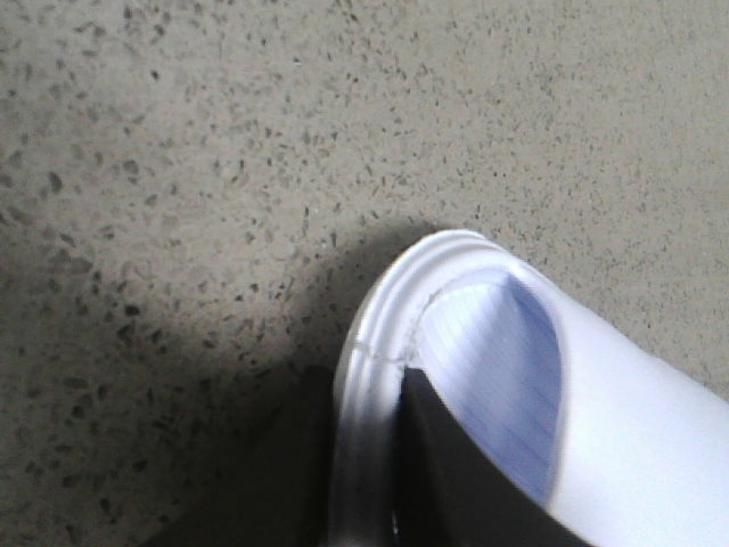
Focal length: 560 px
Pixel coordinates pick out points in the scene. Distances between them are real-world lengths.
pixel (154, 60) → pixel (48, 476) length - 8 centimetres
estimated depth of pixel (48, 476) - 9 centimetres
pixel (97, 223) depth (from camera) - 10 centimetres
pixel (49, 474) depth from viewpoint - 9 centimetres
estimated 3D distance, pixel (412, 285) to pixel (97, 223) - 6 centimetres
